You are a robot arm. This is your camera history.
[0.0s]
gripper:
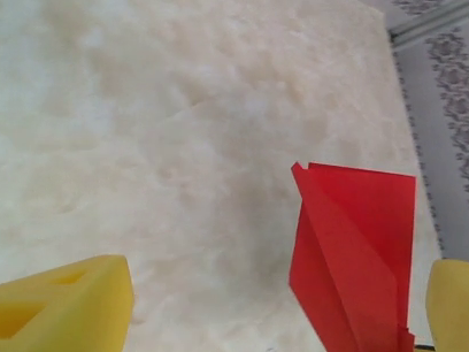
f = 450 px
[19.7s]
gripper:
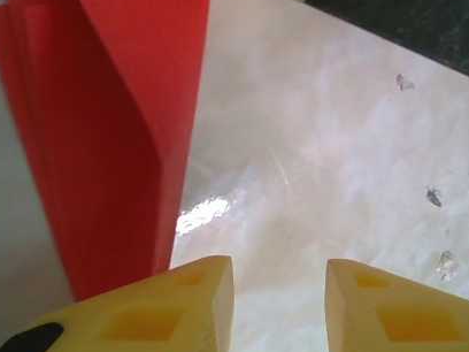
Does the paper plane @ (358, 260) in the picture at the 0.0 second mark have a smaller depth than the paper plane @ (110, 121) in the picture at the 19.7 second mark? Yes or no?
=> no
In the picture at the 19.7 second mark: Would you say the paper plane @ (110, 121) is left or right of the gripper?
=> left
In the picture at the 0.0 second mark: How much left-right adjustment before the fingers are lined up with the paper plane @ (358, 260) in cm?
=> right: 4.8 cm
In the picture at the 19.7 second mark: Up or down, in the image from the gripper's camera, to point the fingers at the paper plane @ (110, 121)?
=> up
